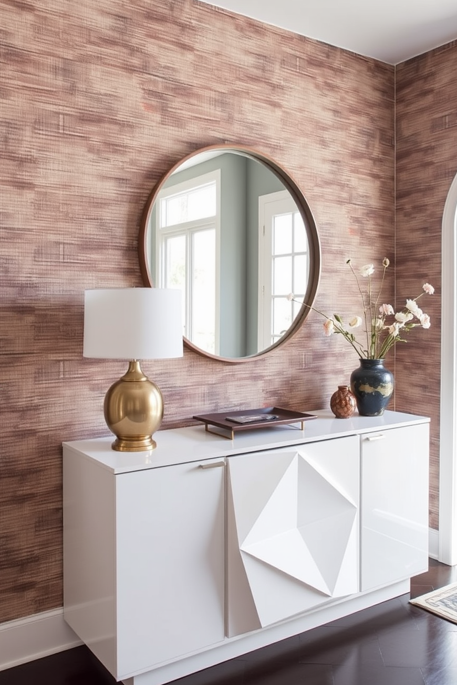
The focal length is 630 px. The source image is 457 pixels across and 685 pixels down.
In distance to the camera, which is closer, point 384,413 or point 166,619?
point 166,619

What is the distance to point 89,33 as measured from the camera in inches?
94.4

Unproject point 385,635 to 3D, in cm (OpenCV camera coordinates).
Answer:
(62, 116, 249)

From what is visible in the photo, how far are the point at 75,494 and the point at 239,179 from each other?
1.53 m

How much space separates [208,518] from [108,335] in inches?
28.7

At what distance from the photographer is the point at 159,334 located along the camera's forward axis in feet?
6.98

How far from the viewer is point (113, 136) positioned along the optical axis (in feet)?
8.09

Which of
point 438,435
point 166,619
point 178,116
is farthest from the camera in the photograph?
point 438,435

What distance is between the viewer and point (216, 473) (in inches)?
87.1

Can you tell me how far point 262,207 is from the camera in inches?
114

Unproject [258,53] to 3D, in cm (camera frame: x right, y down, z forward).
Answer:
(14, -134, 286)

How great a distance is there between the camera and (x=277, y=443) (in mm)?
2364

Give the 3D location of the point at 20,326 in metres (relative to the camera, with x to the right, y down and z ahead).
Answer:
(-0.76, -0.06, 2.28)

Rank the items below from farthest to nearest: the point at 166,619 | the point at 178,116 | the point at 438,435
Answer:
the point at 438,435, the point at 178,116, the point at 166,619

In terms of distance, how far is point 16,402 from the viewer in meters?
2.29

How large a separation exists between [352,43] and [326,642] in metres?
2.77

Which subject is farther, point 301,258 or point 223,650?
point 301,258

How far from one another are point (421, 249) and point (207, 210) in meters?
1.25

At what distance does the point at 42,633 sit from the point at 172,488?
0.82 metres

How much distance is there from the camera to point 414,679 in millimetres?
2179

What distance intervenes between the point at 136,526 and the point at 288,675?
0.79 m

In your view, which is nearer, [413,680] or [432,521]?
[413,680]

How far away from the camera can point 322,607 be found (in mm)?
2540
